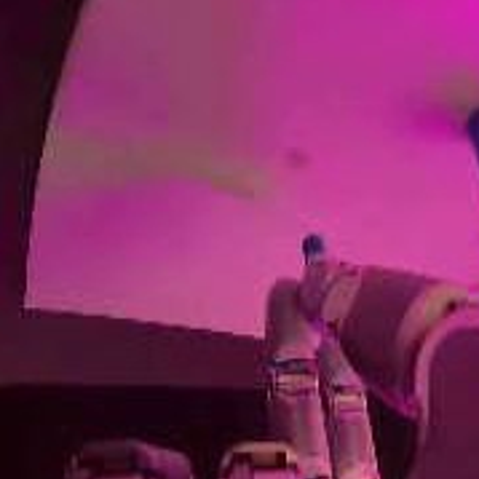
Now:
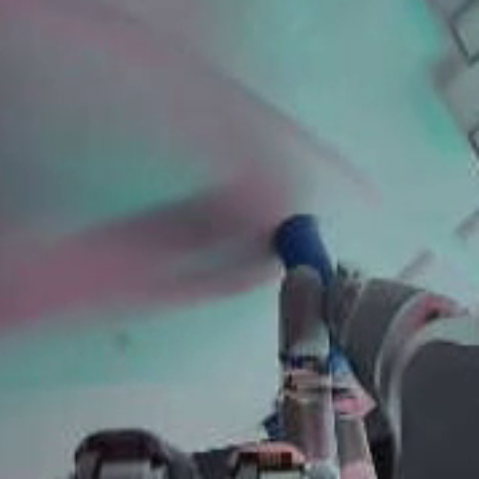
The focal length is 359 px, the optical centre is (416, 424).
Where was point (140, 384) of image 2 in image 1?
[268, 228]
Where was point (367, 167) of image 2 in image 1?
out of view
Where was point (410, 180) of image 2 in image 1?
out of view
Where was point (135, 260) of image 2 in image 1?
[334, 79]
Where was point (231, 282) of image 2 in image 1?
[402, 148]
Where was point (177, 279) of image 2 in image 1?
[360, 121]
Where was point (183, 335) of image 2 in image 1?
[333, 188]
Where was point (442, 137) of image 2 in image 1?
out of view
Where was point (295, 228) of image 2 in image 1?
out of view
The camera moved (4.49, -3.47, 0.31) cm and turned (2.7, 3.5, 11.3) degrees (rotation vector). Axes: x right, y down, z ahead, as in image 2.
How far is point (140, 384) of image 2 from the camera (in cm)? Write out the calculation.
In image 1: (268, 228)
Lens distortion: too large to triangulate
Depth by eye ≈ 14.6 cm
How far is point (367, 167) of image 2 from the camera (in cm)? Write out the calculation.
In image 1: out of view, so can't triangulate
Depth by eye ≈ 12.3 cm
